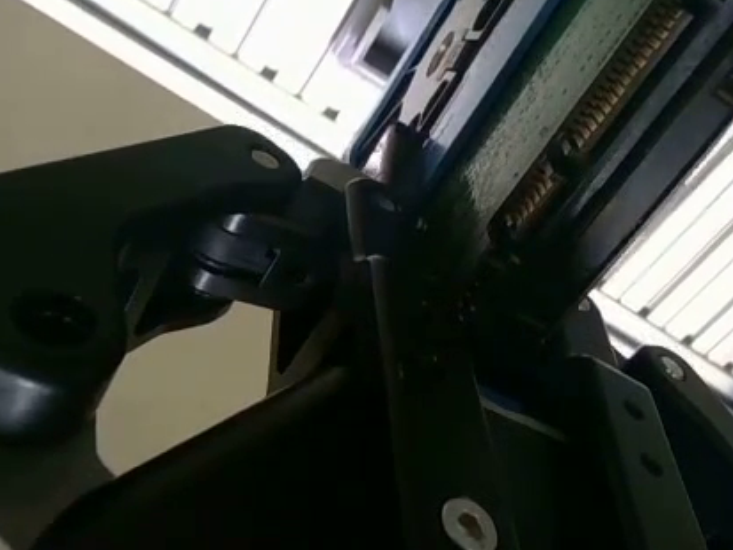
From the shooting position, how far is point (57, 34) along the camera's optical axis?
3.954 ft

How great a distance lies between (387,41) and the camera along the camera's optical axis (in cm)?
35.7

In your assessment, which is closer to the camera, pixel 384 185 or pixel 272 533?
pixel 272 533

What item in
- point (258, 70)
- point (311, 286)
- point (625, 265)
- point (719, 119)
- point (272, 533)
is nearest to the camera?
point (272, 533)

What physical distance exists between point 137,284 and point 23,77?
1348 millimetres

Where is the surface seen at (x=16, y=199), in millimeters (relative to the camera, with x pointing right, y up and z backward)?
(-40, 9, -83)

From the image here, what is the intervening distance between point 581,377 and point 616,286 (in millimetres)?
351

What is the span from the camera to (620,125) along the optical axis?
9.8 centimetres

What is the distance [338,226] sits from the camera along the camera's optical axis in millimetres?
117

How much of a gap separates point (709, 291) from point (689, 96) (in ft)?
1.23

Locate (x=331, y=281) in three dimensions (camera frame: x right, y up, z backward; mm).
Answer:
(-6, -1, -116)

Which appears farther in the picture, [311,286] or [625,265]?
[625,265]

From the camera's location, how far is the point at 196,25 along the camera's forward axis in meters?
0.37

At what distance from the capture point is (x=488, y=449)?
79 millimetres

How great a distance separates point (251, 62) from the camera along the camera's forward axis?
376 millimetres

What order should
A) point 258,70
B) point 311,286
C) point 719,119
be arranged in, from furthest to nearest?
point 258,70 > point 311,286 > point 719,119

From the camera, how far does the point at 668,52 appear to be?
0.09 metres

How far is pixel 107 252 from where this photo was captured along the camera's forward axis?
8.2 centimetres

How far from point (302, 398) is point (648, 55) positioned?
66mm

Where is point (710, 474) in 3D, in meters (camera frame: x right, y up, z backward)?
(0.050, -0.029, -0.100)

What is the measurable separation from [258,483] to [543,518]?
0.114 ft

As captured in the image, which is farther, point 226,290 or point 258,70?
point 258,70

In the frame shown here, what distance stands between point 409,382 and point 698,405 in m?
0.05
